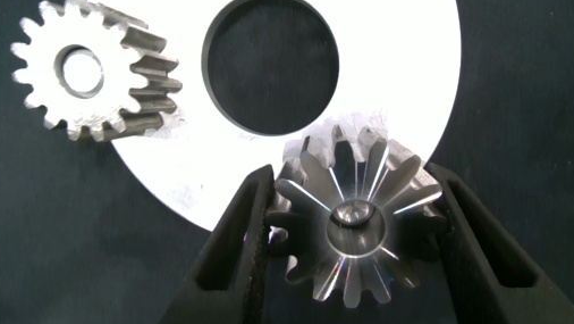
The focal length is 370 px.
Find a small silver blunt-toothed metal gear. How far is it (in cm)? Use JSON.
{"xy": [96, 72], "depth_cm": 12.1}
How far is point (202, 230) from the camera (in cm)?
16.1
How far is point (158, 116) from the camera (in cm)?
13.5
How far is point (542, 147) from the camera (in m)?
0.14
